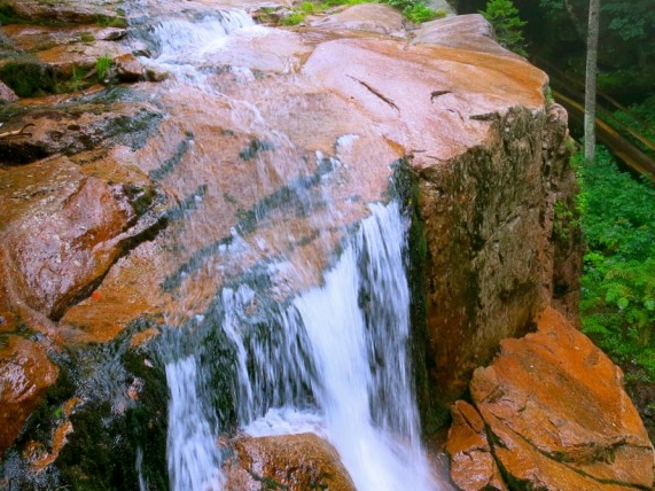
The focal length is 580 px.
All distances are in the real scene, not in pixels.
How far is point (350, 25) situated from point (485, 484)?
7.59 metres

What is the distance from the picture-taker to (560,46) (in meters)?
21.7

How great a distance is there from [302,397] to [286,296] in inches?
25.1

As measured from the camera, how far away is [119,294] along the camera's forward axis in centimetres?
329

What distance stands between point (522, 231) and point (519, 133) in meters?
1.04

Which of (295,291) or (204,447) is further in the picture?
(295,291)

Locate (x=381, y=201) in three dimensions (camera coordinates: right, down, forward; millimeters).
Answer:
(415, -366, 4700)

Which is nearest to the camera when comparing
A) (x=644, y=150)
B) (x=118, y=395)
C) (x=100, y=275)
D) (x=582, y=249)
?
(x=118, y=395)

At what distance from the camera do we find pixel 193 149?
470 centimetres

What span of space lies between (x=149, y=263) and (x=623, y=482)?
13.4ft

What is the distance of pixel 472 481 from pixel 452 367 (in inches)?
36.0

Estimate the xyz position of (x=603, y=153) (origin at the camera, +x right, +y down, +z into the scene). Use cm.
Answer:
(684, -237, 1511)

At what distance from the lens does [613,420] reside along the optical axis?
565 cm

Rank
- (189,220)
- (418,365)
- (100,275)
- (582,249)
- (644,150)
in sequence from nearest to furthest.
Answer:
(100,275) < (189,220) < (418,365) < (582,249) < (644,150)

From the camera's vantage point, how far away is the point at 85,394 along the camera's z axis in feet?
8.82

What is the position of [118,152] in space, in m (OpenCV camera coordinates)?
(-1.63, -0.73, 4.33)

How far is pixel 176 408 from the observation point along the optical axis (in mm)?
3076

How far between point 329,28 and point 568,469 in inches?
281

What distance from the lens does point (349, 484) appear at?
3.55m

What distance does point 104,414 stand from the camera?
2708mm

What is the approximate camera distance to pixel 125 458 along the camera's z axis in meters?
2.75

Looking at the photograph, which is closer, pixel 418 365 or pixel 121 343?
pixel 121 343

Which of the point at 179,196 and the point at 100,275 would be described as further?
the point at 179,196
